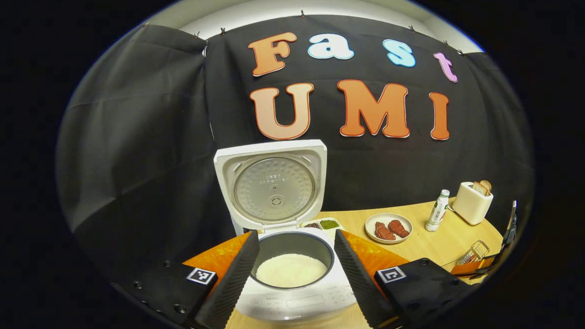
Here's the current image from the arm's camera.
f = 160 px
Work out which of the point at (237, 69) and the point at (348, 248) is closer to the camera. Answer: Pretty sure it's the point at (348, 248).
How far would I have to move to get from the point at (167, 102) to the point at (205, 127) in a straight line? Answer: Around 32.5 centimeters, point to point.
Find the depth of the point at (278, 57). Answer: I'd say 68.7 centimeters.
Say the depth of the point at (244, 116). Answer: Maybe 85.5 centimeters.
need distance the point at (348, 248) to the point at (278, 57) Answer: roughly 94.7 centimeters
Let me know the depth of the point at (205, 127). Answer: 82.8 centimeters.
What distance is the point at (167, 102) from the camera at? Answer: It's 52.1 centimeters away.
